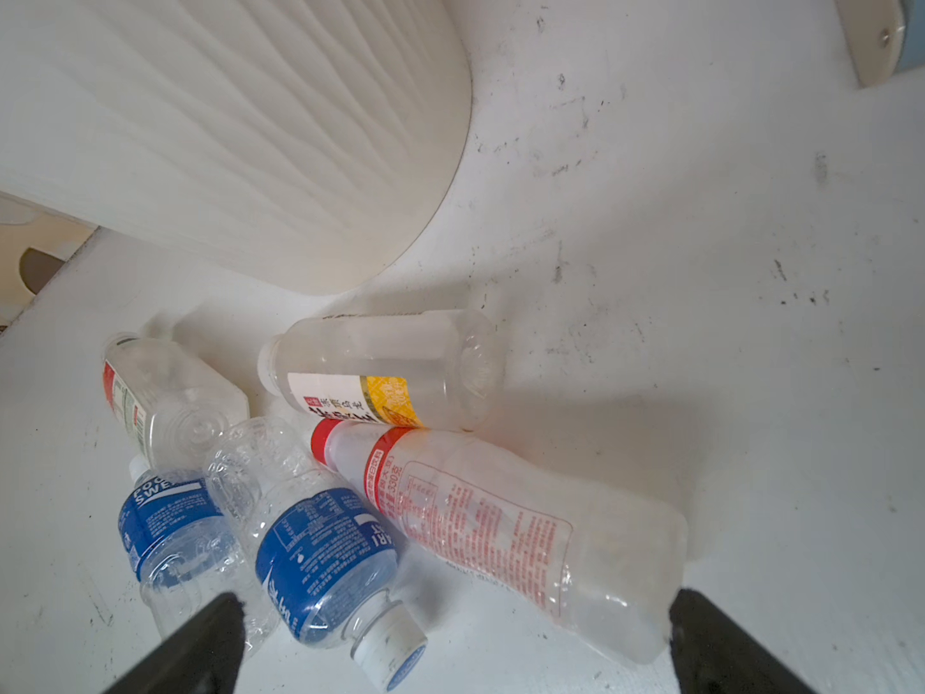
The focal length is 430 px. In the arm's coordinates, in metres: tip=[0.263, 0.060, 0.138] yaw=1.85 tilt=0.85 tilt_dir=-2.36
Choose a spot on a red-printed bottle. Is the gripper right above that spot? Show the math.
Red-printed bottle: pixel (585, 546)
Spot straight below the gripper: (544, 568)
Offset right in the picture ≈ 0.015 m
Offset up in the picture ≈ 0.007 m
Picture right, in the arm's axes = (cos(yaw), sin(yaw)) = (cos(1.85), sin(1.85)) = (-0.276, 0.961)
Picture up, in the arm's axes = (-sin(yaw), cos(yaw)) = (-0.961, -0.276)
Move = offset right × picture right + offset up × picture up = 0.015 × (-0.276, 0.961) + 0.007 × (-0.961, -0.276) = (-0.011, 0.012) m
New position = tip + move = (0.263, 0.060) + (-0.011, 0.012) = (0.252, 0.072) m
Distance to move = √((-0.011)² + 0.012²) = 0.016 m
Lined up (within 0.02 m)? 0.016 < 0.02, so yes
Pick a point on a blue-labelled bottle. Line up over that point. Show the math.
Blue-labelled bottle: pixel (318, 546)
Spot straight below the gripper: (544, 568)
Offset right in the picture ≈ -0.116 m
Offset up in the picture ≈ 0.000 m
Picture right, in the arm's axes = (cos(yaw), sin(yaw)) = (cos(1.85), sin(1.85)) = (-0.276, 0.961)
Picture up, in the arm's axes = (-sin(yaw), cos(yaw)) = (-0.961, -0.276)
Move = offset right × picture right + offset up × picture up = -0.116 × (-0.276, 0.961) + 0.000 × (-0.961, -0.276) = (0.032, -0.111) m
New position = tip + move = (0.263, 0.060) + (0.032, -0.111) = (0.295, -0.051) m
Distance to move = √(0.032² + (-0.111)²) = 0.116 m
Lined up already (within 0.02 m)? 0.116 ≥ 0.02, so no
